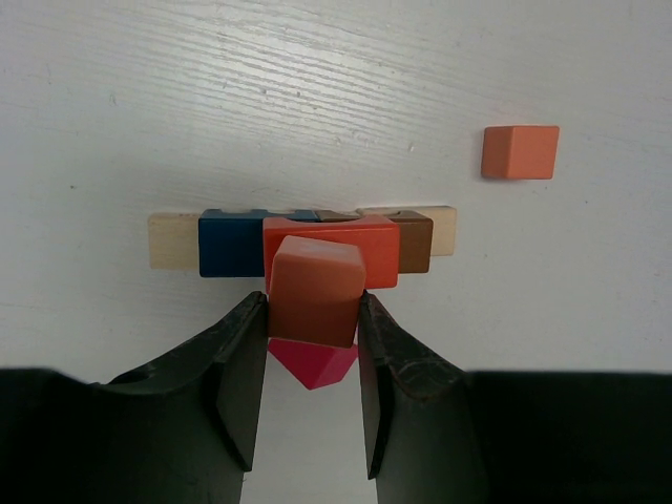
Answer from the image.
quick check: the red block seen at (312, 365) or the orange-red block seen at (383, 253) closer to cam?
Answer: For the red block seen at (312, 365) versus the orange-red block seen at (383, 253), closer to the camera is the orange-red block.
quick check: the orange-brown block seen at (316, 277) or the loose orange block seen at (520, 152) closer to cam?
Answer: For the orange-brown block seen at (316, 277) versus the loose orange block seen at (520, 152), closer to the camera is the orange-brown block.
Depth reading at the brown block seen at (415, 242)? A rough figure will do.
Answer: Judging by eye, the brown block seen at (415, 242) is 216 mm from the camera.
